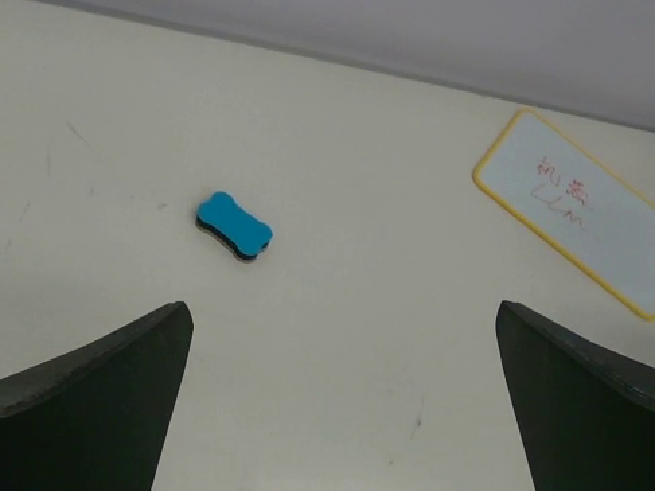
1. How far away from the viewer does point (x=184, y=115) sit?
That's 57.8 centimetres.
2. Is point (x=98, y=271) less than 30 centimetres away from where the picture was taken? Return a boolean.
False
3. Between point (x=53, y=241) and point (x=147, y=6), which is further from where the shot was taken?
The farther one is point (x=147, y=6).
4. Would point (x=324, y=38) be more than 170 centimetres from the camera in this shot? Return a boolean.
False
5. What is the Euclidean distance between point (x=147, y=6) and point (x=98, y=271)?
Estimated: 36.0 centimetres.
